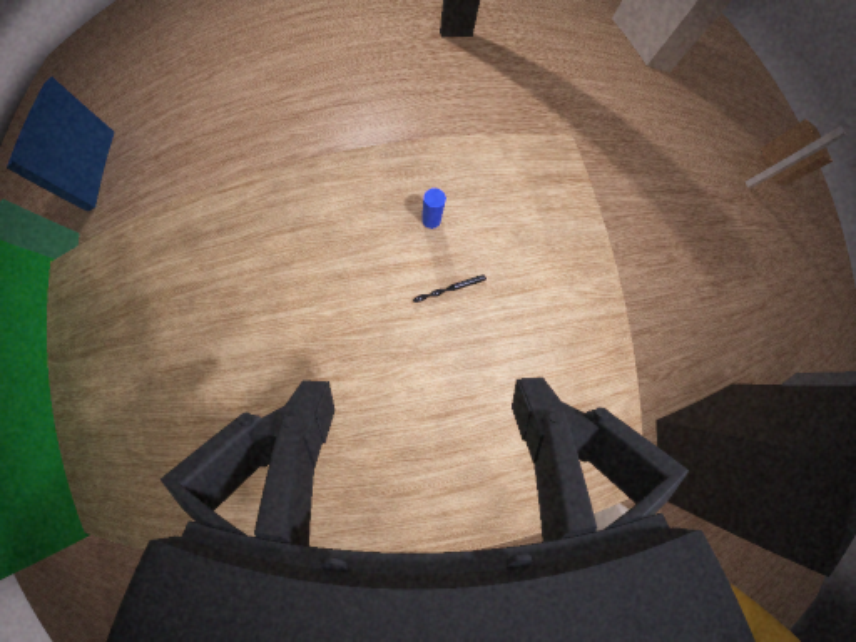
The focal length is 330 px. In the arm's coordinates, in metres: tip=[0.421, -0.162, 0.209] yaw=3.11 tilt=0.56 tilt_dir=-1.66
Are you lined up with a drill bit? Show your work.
Drill bit: at (452, 288)
Where the gripper would land: (414, 367)
Offset right in the image: about 0.048 m
Offset up in the image: about 0.098 m
Image right, in the arm's axes = (cos(yaw), sin(yaw)) = (cos(3.11), sin(3.11)) = (-1.000, 0.032)
Image up, in the arm's axes = (-sin(yaw), cos(yaw)) = (-0.032, -1.000)
Move = offset right * image right + offset up * image up = 0.048 * (-1.000, 0.032) + 0.098 * (-0.032, -1.000) = (-0.051, -0.096) m
Goal = tip + move = (0.421, -0.162) + (-0.051, -0.096) = (0.370, -0.258) m
Length of the move = sqrt((-0.051)^2 + (-0.096)^2) = 0.109 m
Lined up (within 0.02 m)? 0.109 >= 0.02, so no
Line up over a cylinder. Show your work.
Cylinder: at (433, 208)
Where the gripper would land: (414, 367)
Offset right in the image: about 0.023 m
Offset up in the image: about 0.179 m
Image right, in the arm's axes = (cos(yaw), sin(yaw)) = (cos(3.11), sin(3.11)) = (-1.000, 0.032)
Image up, in the arm's axes = (-sin(yaw), cos(yaw)) = (-0.032, -1.000)
Move = offset right * image right + offset up * image up = 0.023 * (-1.000, 0.032) + 0.179 * (-0.032, -1.000) = (-0.029, -0.178) m
Goal = tip + move = (0.421, -0.162) + (-0.029, -0.178) = (0.392, -0.340) m
Length of the move = sqrt((-0.029)^2 + (-0.178)^2) = 0.180 m
Lined up before the move (within 0.02 m)? 0.180 >= 0.02, so no
